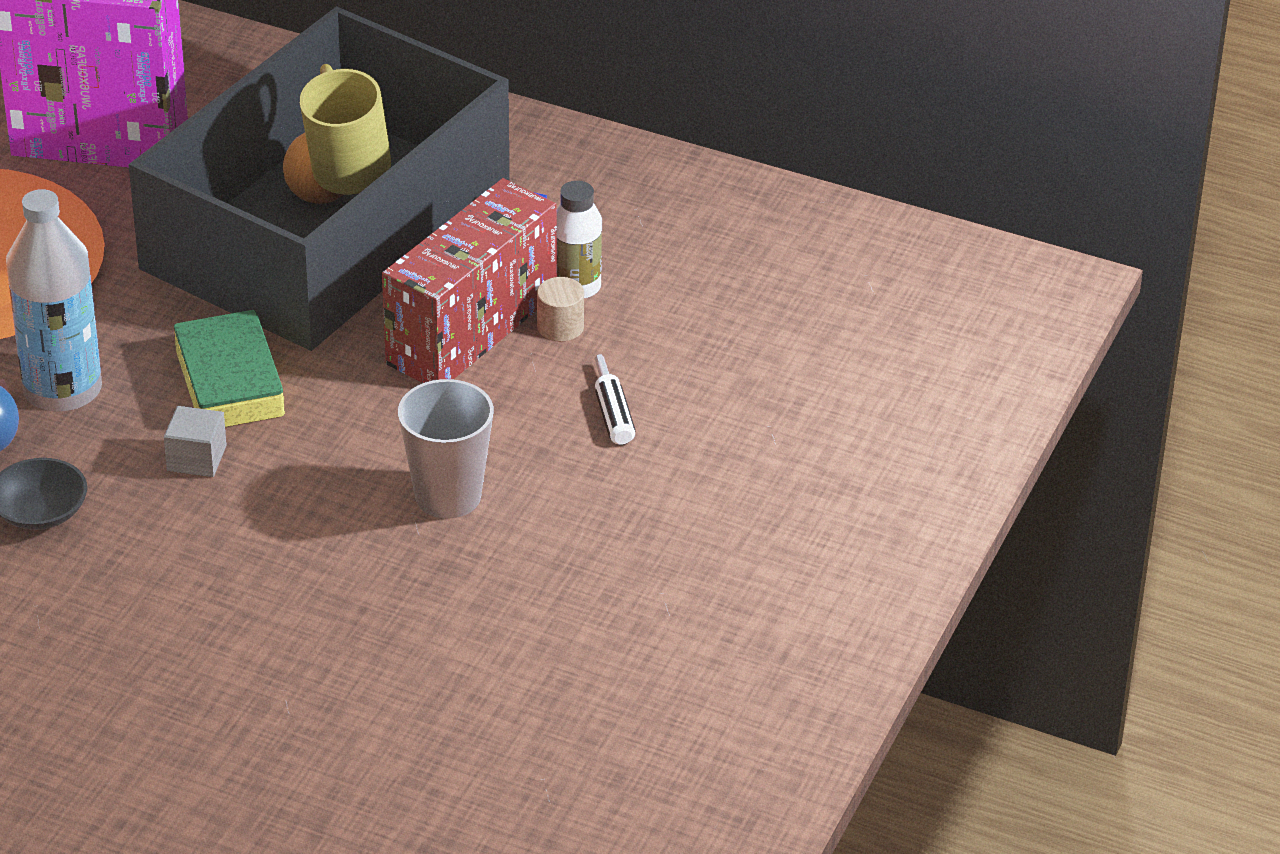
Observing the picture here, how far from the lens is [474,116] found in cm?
333.9

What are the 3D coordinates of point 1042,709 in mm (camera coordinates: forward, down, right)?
(3966, 306, 436)

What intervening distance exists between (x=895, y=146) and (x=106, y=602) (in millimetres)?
979

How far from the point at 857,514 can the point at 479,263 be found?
1.304 feet

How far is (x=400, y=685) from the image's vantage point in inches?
116.06

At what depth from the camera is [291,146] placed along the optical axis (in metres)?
3.381

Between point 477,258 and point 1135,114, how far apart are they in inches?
26.21

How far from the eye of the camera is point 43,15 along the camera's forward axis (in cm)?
334.9

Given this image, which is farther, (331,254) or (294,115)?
(294,115)

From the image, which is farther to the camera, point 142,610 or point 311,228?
point 311,228

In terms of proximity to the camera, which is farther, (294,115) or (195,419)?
(294,115)

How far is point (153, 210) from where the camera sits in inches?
129.04

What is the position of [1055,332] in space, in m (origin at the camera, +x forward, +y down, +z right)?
(3.291, -0.085, 0.373)

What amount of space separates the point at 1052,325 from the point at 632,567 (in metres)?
0.496

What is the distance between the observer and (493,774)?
2876 millimetres

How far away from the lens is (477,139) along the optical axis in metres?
3.360

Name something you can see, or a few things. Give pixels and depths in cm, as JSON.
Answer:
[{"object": "mug", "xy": [345, 130], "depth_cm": 326.4}, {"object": "cube", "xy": [195, 441], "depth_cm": 310.5}]

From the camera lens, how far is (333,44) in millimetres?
3456
